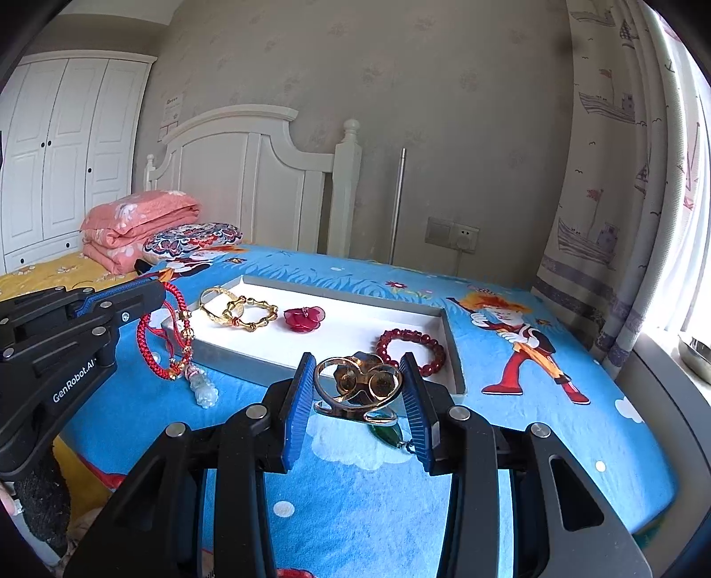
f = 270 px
camera range to the spot at [173, 192]: 39.9 in.
camera range gap the spot at [544, 269] over the spot at [378, 382]: 18.2 in.
foreground pick, the spot at [169, 184] vs the spot at [212, 413]: The spot at [212, 413].
camera-to-spot at [518, 284] distance: 32.0 in.
range to the spot at [405, 470]: 6.2 in.
